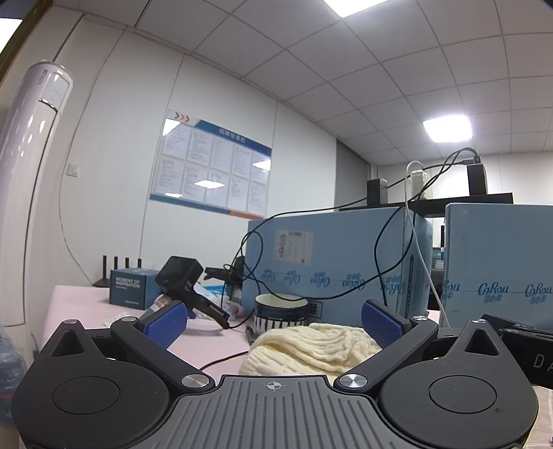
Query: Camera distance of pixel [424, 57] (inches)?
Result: 67.7in
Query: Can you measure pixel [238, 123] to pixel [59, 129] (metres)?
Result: 1.626m
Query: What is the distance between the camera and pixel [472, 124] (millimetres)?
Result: 2433mm
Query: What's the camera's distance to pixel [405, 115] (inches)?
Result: 106.0in
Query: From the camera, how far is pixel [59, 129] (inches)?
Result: 52.8in
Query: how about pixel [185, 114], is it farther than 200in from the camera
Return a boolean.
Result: False
